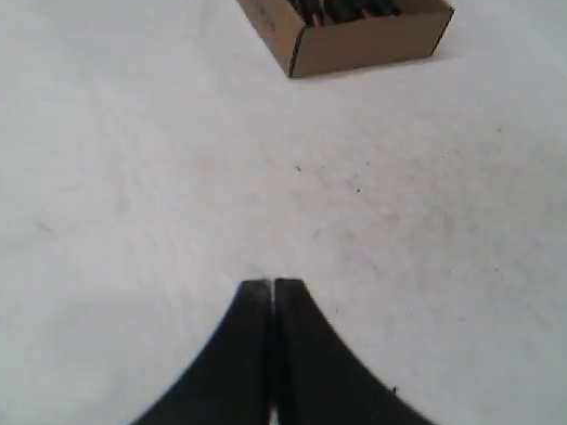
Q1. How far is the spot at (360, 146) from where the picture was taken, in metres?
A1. 0.39 metres

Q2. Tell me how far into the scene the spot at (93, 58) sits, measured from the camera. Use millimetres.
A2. 398 millimetres

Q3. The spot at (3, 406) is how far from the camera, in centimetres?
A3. 25 centimetres

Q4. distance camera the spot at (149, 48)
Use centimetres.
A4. 42 centimetres

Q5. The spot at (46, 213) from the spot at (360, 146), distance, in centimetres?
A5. 22 centimetres

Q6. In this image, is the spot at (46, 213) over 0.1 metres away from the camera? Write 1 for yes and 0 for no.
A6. 1

